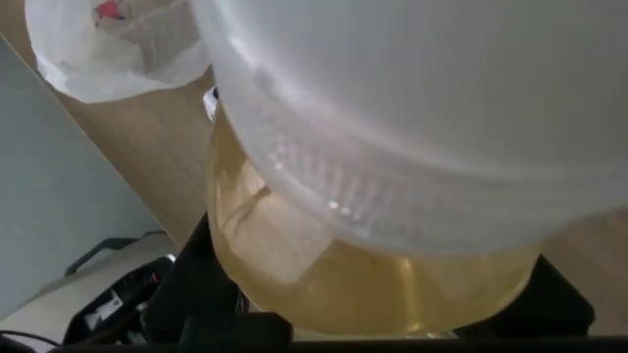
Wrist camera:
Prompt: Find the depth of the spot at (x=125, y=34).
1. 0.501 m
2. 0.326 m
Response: 1

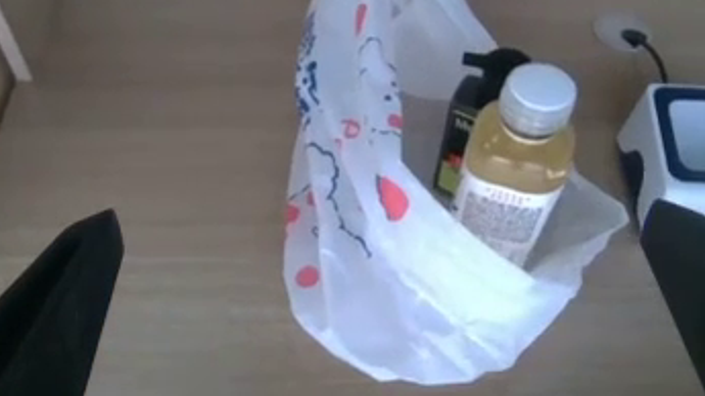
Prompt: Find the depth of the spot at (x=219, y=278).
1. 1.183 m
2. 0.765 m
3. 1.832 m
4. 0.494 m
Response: 4

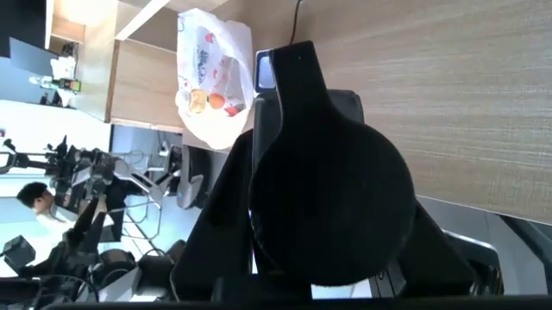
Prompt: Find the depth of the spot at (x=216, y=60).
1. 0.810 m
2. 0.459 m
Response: 1

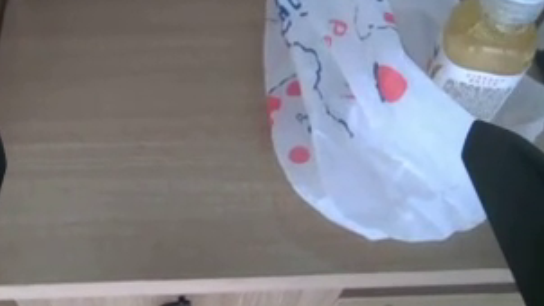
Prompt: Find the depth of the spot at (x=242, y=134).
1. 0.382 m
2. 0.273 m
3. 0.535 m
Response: 3

